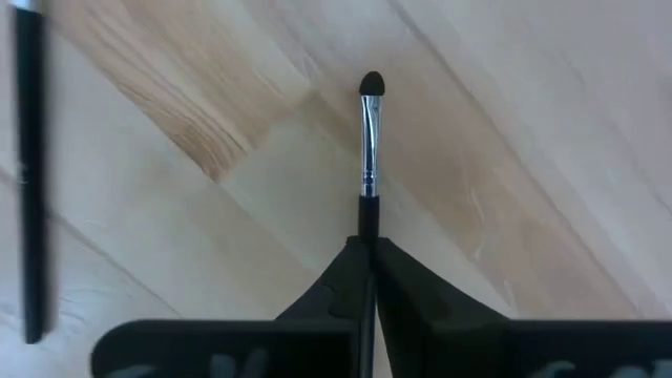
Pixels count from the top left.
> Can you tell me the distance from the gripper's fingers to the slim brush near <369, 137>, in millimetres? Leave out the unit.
36
